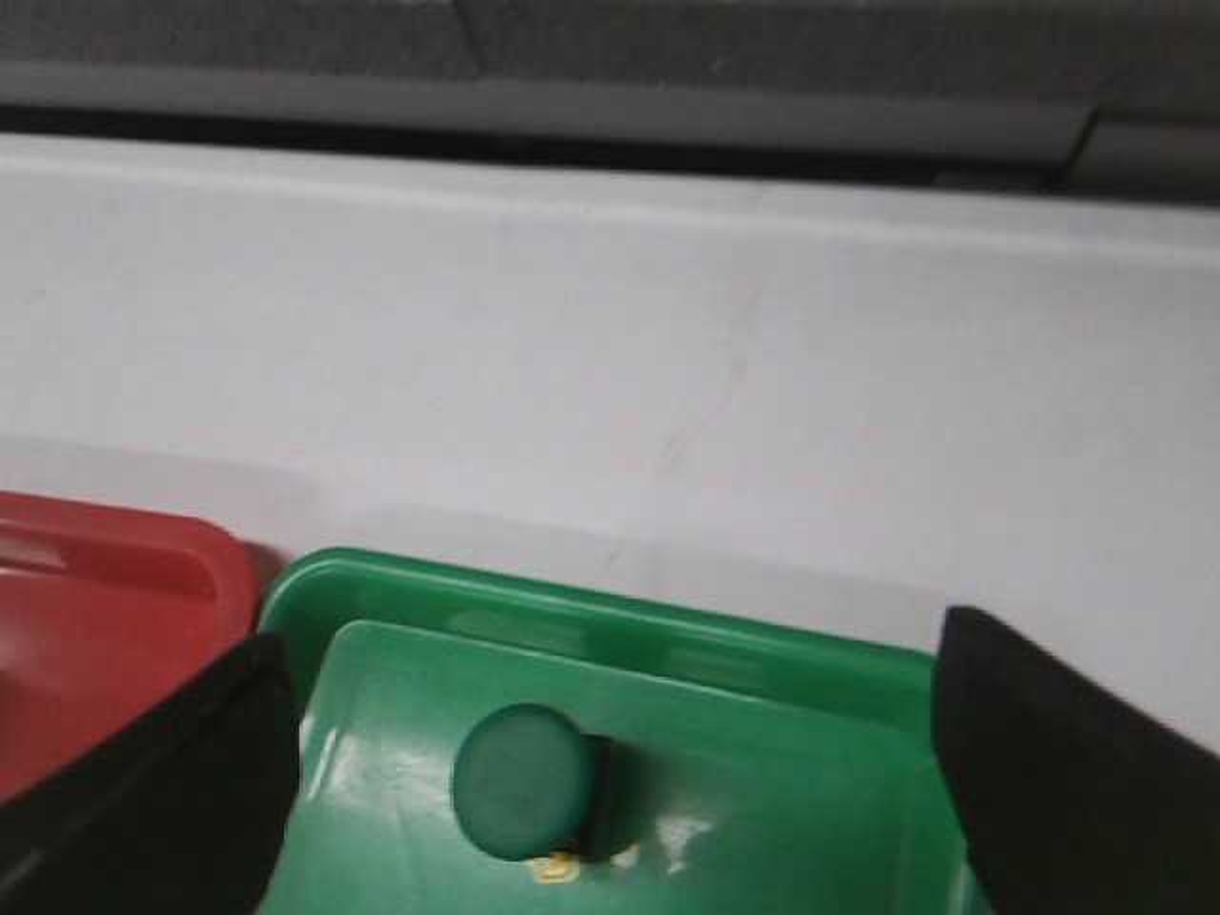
Side to side, the width of the green button is about 37 mm.
